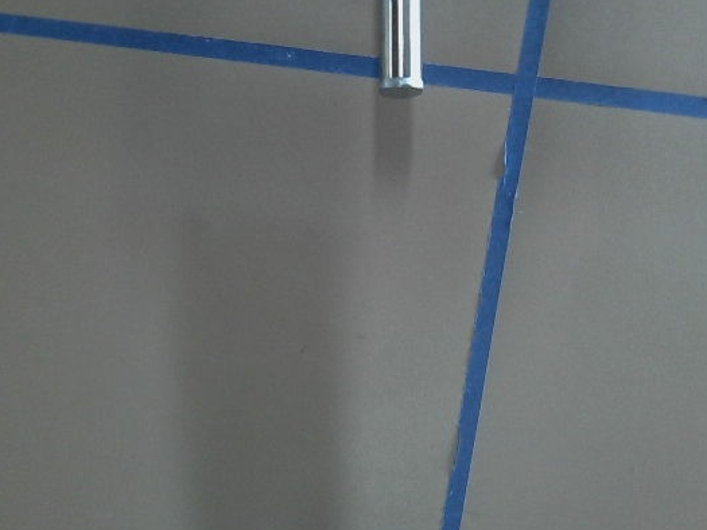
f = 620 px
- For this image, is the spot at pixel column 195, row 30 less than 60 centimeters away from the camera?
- Yes
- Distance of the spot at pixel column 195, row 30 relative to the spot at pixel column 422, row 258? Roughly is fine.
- approx 16 centimeters
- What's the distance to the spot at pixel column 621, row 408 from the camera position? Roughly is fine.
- Roughly 32 centimeters.
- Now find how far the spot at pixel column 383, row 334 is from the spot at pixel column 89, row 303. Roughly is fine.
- Estimated: 16 centimeters.
